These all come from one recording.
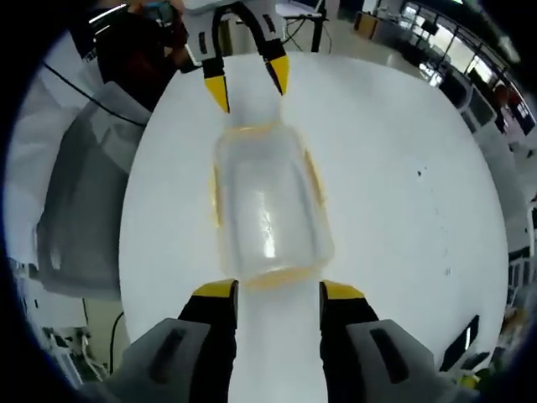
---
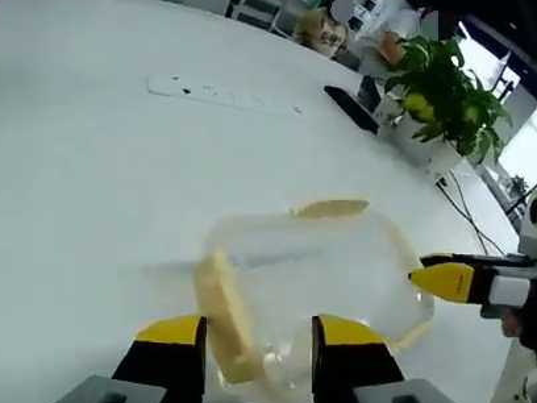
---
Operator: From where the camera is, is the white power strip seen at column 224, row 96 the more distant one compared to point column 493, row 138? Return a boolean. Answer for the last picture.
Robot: False
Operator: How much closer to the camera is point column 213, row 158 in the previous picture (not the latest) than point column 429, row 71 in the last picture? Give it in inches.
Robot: 9 inches
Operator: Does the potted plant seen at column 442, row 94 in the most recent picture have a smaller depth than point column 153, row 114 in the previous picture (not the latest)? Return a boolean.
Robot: False
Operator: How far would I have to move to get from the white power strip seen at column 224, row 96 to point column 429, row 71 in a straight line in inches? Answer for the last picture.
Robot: 19 inches
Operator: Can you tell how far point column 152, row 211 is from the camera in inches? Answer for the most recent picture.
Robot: 8 inches
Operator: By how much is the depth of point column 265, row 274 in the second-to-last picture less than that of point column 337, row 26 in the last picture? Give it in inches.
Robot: 71 inches
